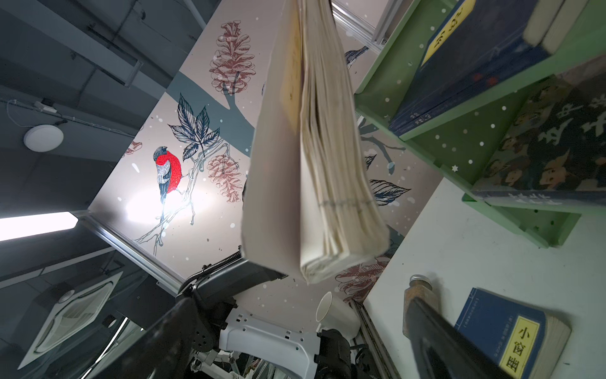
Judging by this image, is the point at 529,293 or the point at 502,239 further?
the point at 502,239

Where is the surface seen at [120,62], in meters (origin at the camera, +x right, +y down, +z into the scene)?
(-1.676, -1.068, 1.961)

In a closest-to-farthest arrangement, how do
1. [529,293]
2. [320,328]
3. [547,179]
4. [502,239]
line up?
[547,179] < [529,293] < [502,239] < [320,328]

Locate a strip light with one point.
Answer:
(35,226)

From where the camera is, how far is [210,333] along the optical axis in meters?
0.375

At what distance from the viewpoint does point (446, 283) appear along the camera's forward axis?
436mm

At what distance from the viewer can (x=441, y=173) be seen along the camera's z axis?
1.010 feet

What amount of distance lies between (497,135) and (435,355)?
361mm

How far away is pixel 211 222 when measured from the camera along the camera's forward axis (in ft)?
2.462

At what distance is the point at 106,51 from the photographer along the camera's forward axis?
5.983 ft

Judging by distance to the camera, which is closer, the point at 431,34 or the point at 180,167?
the point at 431,34

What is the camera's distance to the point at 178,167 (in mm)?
752

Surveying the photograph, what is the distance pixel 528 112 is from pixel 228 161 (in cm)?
73.1

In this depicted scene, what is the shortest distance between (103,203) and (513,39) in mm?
1042

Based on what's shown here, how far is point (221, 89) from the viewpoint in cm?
75.2

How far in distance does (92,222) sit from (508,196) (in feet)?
3.487

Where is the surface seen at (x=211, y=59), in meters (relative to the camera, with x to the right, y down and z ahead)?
(-0.319, -0.417, 0.751)

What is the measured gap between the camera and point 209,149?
753mm
